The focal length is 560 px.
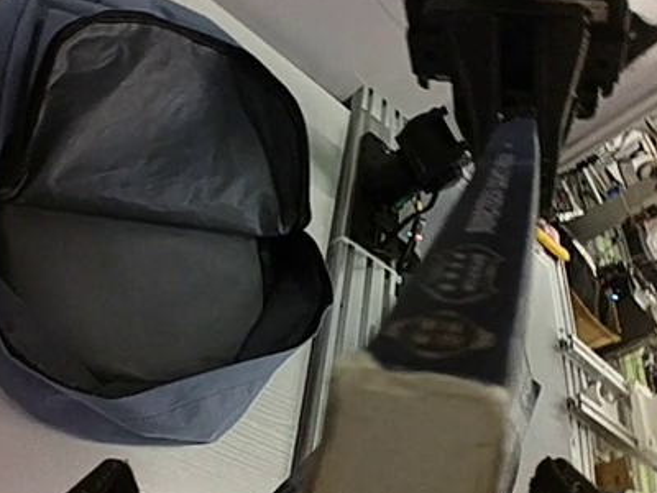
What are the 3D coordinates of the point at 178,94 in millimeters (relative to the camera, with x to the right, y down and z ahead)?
(-125, -124, 440)

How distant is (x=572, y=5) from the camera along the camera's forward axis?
207 mm

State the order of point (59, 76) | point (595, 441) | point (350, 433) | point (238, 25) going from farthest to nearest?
point (595, 441)
point (238, 25)
point (59, 76)
point (350, 433)

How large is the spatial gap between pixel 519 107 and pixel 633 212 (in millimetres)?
3253

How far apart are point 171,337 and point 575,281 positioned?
1.718 m

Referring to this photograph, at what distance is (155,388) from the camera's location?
1.063ft

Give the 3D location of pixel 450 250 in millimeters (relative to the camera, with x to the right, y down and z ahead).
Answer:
(18, 1, 83)

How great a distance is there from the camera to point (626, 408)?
3.183 feet

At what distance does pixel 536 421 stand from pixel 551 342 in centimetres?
18.8

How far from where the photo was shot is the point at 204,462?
16.16 inches

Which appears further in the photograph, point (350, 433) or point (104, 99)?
point (104, 99)

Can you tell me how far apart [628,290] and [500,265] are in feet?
9.680

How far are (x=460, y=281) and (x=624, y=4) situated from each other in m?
0.203

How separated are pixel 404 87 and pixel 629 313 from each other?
7.482ft

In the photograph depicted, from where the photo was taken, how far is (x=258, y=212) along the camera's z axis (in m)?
0.492

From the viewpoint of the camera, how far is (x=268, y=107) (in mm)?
489

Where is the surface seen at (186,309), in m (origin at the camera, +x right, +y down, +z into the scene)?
(-0.115, 0.052, 0.442)

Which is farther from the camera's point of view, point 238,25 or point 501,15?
point 238,25

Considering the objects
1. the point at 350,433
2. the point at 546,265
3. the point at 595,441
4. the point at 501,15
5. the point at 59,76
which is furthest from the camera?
the point at 546,265

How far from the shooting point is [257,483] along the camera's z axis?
1.415 ft

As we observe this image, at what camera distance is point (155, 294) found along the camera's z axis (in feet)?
1.405

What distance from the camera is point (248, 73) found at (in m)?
0.478

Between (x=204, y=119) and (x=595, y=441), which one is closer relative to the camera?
(x=204, y=119)
